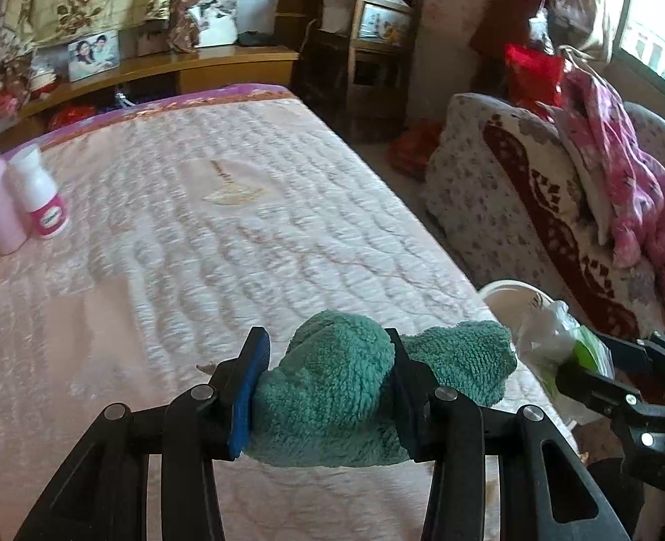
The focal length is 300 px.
(1) Work out how far the spot at (251, 79) is from the camera's viewpoint. Use mm. A rough figure will do.
Solution: 1128
(2) dist the spot at (432, 30) to the green fluffy sock at (342, 400) in mm? A rough figure will do.
Solution: 1678
(3) Which of the green fluffy sock at (342, 400) and the spot at (352, 194) is the camera farther from?
Solution: spot at (352, 194)
(4) In the actual world, the spot at (527, 281) is how far from the spot at (251, 79) in mm? A rough figure will do.
Solution: 1326
